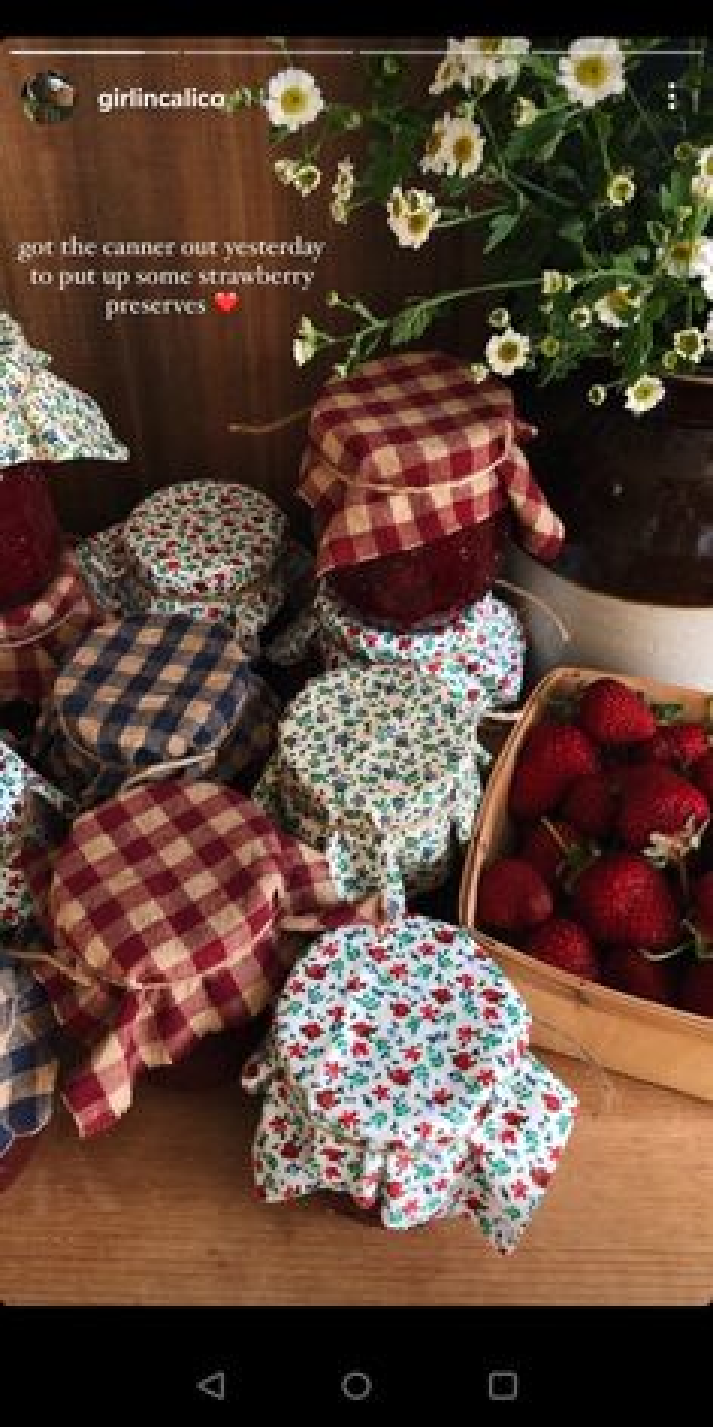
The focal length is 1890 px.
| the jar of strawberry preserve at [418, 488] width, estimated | 84 mm. |
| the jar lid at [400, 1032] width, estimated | 80 mm. |
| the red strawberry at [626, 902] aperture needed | 32 mm. |
